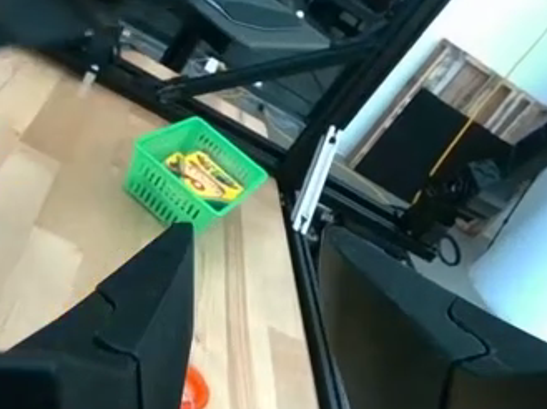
gap between jaw tips and the green tray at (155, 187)? Tell me briefly.
Answer:
roughly 43.2 centimeters
